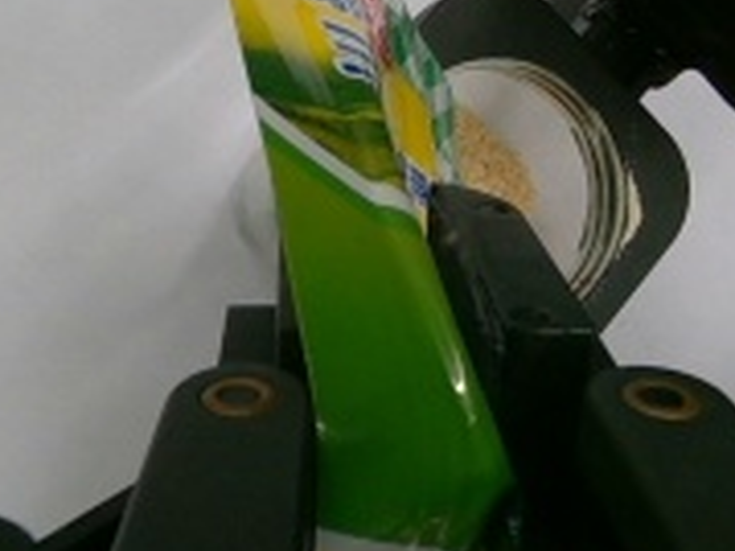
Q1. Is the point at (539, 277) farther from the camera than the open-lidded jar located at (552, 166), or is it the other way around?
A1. The open-lidded jar located at (552, 166) is more distant.

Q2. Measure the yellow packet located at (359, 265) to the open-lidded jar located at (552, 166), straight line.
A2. roughly 0.117 m

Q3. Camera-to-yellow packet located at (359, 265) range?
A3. 0.092 m, roughly.

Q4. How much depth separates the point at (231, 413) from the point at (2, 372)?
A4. My estimate is 0.161 m.

